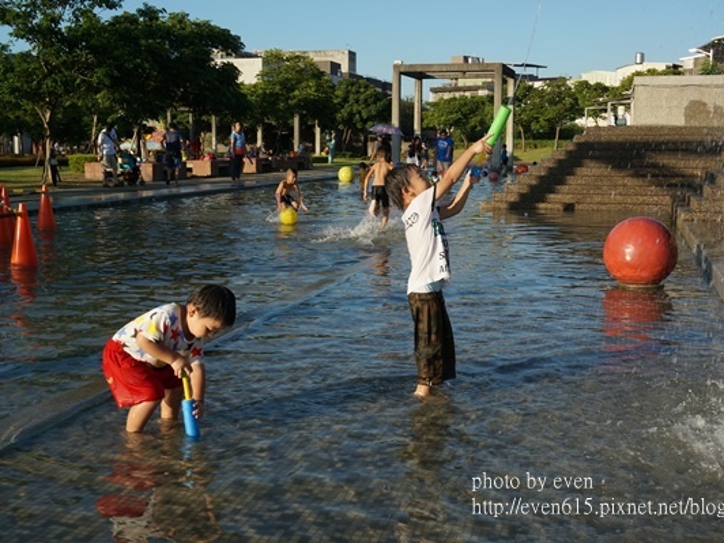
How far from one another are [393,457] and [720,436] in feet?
5.92

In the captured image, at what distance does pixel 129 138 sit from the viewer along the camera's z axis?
6151cm

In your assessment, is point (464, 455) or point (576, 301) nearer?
point (464, 455)

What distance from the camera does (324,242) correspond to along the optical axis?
612 inches

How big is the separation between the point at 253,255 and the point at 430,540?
1019cm

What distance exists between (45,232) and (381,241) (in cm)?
595

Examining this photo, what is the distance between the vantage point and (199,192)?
2862cm

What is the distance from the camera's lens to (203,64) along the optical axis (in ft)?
129

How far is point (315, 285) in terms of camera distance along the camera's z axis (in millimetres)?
10892

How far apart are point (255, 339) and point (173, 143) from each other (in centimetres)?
2621

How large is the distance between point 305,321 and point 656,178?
16648mm

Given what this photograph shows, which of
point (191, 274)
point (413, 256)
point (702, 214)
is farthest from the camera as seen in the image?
point (702, 214)

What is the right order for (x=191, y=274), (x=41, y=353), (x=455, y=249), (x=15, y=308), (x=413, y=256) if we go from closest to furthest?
(x=413, y=256) < (x=41, y=353) < (x=15, y=308) < (x=191, y=274) < (x=455, y=249)

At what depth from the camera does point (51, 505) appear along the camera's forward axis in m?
4.28

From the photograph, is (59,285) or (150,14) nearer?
(59,285)

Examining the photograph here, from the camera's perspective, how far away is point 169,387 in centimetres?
548

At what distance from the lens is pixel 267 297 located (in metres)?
10.1

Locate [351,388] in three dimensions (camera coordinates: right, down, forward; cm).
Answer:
(-7, 76, 637)

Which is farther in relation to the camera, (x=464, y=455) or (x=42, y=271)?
(x=42, y=271)

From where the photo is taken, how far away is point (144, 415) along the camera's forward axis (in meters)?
5.32

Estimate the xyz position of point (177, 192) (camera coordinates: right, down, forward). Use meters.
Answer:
(-5.18, -2.22, 27.55)

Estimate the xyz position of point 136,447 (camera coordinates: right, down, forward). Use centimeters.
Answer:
(-118, 92, 512)

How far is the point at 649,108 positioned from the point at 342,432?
25.4 metres
